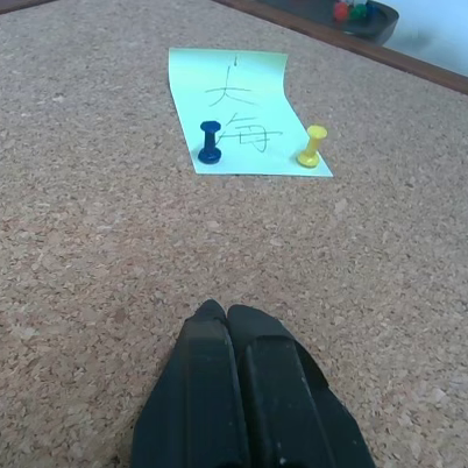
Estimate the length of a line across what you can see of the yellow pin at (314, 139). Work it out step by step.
Real span ~ 1.4 cm
Edge pixels: (306, 165), (319, 125)
Span in the image = sqrt((319 - 306)**2 + (165 - 125)**2) = 42 px
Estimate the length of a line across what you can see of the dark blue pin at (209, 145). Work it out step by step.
Real span ~ 1.4 cm
Edge pixels: (209, 121), (209, 163)
Span in the image = 163 - 121 = 42 px
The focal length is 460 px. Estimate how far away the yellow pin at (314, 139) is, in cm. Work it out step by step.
Distance = focal length * real span / span in the image = 460 * 1.4 / 42 = 15.3 cm
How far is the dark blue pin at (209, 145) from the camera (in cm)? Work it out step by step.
Distance = focal length * real span / span in the image = 460 * 1.4 / 42 = 15.3 cm
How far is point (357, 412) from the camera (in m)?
0.101
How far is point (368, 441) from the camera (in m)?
0.097
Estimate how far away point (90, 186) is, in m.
0.141
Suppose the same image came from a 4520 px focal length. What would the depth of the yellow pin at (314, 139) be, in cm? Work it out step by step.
Distance = focal length * real span / span in the image = 4520 * 1.4 / 42 = 150.7 cm
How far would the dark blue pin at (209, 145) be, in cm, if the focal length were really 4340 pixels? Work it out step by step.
Distance = focal length * real span / span in the image = 4340 * 1.4 / 42 = 144.7 cm
